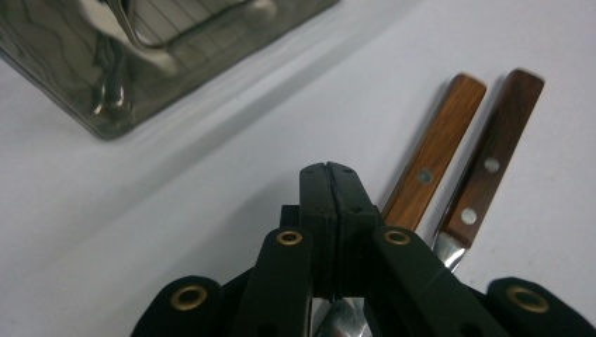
Q1. the depth at the point at <553, 259>?
Options: 238 mm | 455 mm | 124 mm | 65 mm
A1. 124 mm

Q2. Estimate depth: the point at <564, 38>.
Options: 84 mm | 170 mm
A2. 170 mm

Q3. Distance of the point at <72, 128> from the lens?
Options: 219 mm | 54 mm | 137 mm | 86 mm
A3. 137 mm

Q4. distance from camera to the point at <204, 163>?
Options: 13 mm | 133 mm | 29 mm | 62 mm
A4. 133 mm

Q5. Please report the distance between the lens and the point at <2, 198>.
Options: 124 mm | 80 mm
A5. 124 mm

